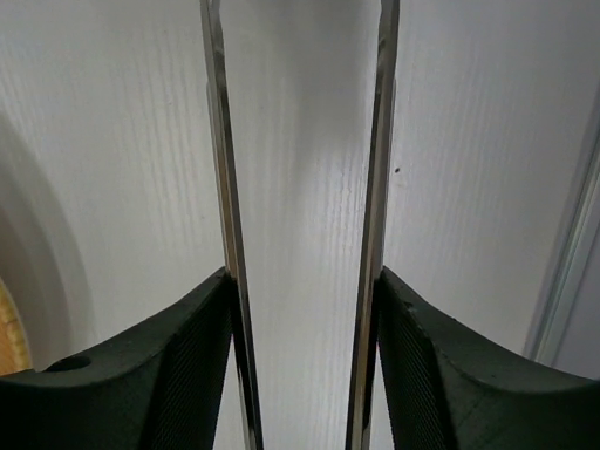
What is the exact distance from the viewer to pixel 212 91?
19.5 cm

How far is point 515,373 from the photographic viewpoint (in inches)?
2.73

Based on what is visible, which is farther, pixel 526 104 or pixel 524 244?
pixel 524 244

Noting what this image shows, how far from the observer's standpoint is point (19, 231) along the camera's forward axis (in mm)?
226

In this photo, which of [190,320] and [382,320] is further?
[382,320]

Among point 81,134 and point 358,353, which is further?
point 358,353

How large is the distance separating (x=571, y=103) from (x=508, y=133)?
0.029m

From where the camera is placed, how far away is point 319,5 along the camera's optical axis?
179 millimetres

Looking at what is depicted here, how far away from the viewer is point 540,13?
0.180m

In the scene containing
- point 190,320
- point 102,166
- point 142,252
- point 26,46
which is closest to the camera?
point 190,320

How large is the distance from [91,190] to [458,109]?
6.74 inches

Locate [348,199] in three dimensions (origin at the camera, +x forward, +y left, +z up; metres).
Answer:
(0.217, -0.023, 0.012)

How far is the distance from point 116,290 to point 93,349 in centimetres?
16.7

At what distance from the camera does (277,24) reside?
0.182 m

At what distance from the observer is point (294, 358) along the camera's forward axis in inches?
10.31

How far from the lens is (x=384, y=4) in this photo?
0.179 m

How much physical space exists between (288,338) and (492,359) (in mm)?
185

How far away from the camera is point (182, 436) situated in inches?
3.53

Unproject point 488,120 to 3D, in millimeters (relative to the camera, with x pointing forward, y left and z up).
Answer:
(199, -83, 47)

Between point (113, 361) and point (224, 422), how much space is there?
23.1 cm

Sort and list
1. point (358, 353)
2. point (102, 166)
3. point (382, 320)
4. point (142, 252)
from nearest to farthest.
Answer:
1. point (382, 320)
2. point (102, 166)
3. point (142, 252)
4. point (358, 353)

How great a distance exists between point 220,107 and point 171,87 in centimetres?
2.2

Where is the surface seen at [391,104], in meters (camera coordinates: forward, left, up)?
(0.197, -0.040, 0.052)
